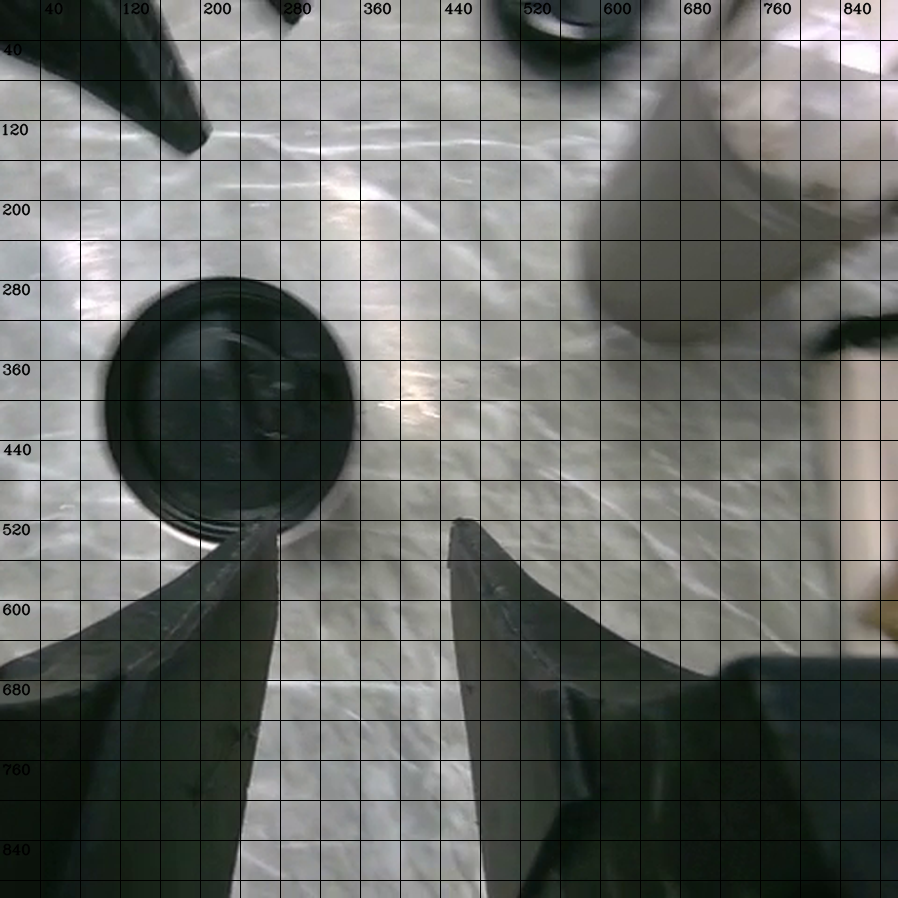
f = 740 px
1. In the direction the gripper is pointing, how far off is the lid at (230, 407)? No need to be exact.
It's 10 centimeters.
